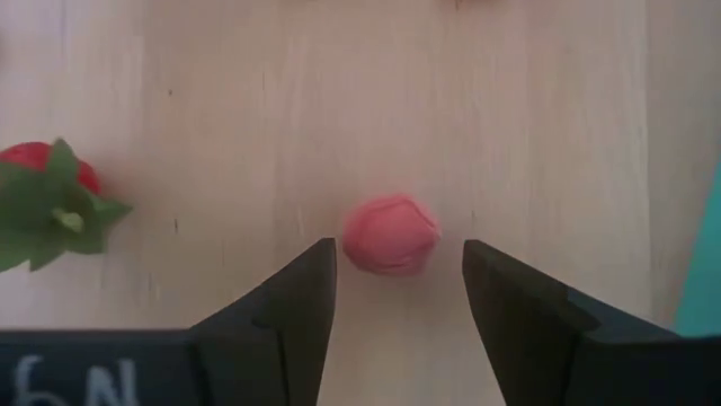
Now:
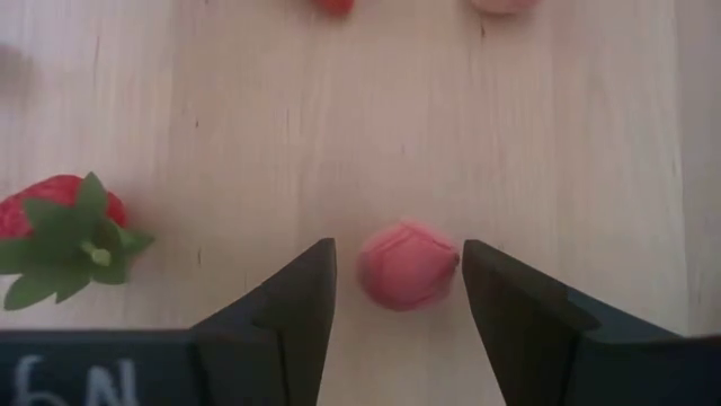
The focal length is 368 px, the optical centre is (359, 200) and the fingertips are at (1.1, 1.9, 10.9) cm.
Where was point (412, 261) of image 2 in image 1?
[392, 229]
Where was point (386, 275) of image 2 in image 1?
[368, 243]
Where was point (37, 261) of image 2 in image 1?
[9, 226]
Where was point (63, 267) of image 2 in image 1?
[35, 234]
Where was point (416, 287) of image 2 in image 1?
[400, 254]
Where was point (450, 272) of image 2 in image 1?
[432, 241]
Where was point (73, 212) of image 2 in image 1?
[43, 179]
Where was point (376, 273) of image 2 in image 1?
[361, 240]
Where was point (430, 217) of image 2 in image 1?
[409, 188]
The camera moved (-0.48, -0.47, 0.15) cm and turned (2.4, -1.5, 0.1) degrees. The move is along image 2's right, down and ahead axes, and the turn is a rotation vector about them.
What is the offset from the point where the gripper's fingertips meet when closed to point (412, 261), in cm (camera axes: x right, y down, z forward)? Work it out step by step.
In image 1: (392, 229)
Lens distortion: small
Corrected for the turn = (392, 229) rotated by (-2.4, 1.5, -0.1) degrees = (402, 245)
Disparity in y = 245 - 261 = -16 px
Pixels from centre = 245 - 200 = 45 px
Depth = (focal length * move down - pixels from centre * move ahead) / disparity = (368 * (-0.47) - 45 * 0.15) / (-16) = (-172.96 - 6.75) / (-16) = -179.71 / (-16) = 11.2 cm
Right of the camera = (x - centre x) * depth / focal length = (412 - 359) * 11.2 / 368 = 1.6 cm
Down from the camera = (y - centre y) * depth / focal length = (261 - 200) * 11.2 / 368 = 1.9 cm
From the fingertips = (right, down, depth) - fingertips = (1.6, 1.9, 11.2) - (1.1, 1.9, 10.9) = (0.5, 0.0, 0.3) cm
Would closing now pinch that exact spot? yes
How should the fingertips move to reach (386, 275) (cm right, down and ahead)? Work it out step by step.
In image 1: (368, 243)
Lens distortion: small
Corrected for the turn = (368, 243) rotated by (-2.4, 1.5, -0.1) degrees = (378, 259)
Disparity in y = 259 - 275 = -16 px
Pixels from centre = 259 - 200 = 59 px
Depth = (focal length * move down - pixels from centre * move ahead) / disparity = (368 * (-0.47) - 59 * 0.15) / (-16) = (-172.96 - 8.85) / (-16) = -181.81 / (-16) = 11.4 cm
Right of the camera = (x - centre x) * depth / focal length = (386 - 359) * 11.4 / 368 = 0.8 cm
Down from the camera = (y - centre y) * depth / focal length = (275 - 200) * 11.4 / 368 = 2.3 cm
From the fingertips = (right, down, depth) - fingertips = (0.8, 2.3, 11.4) - (1.1, 1.9, 10.9) = (-0.3, 0.4, 0.5) cm
Would closing now pinch that exact spot? yes
